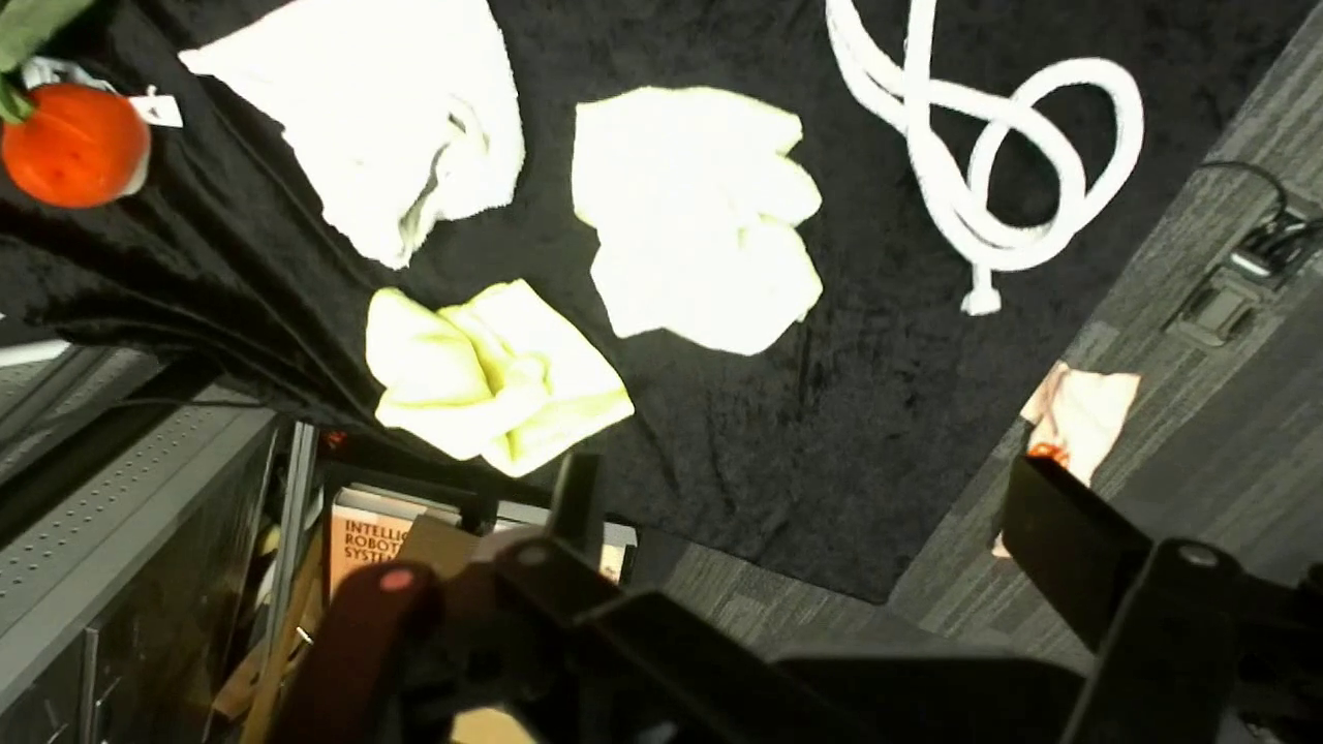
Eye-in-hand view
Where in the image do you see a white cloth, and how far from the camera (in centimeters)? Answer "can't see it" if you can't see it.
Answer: (392,115), 47.9 cm
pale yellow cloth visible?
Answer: Yes.
